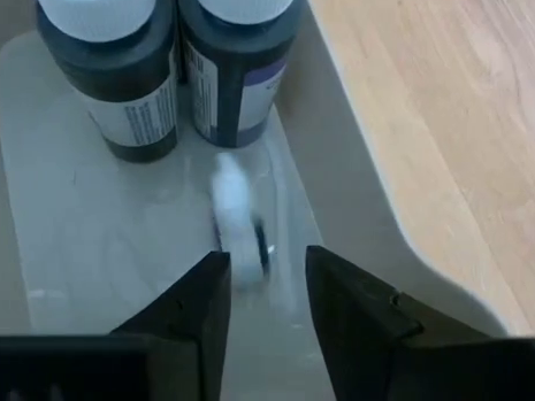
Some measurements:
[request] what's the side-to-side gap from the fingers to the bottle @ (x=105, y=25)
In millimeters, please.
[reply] 38 millimeters left
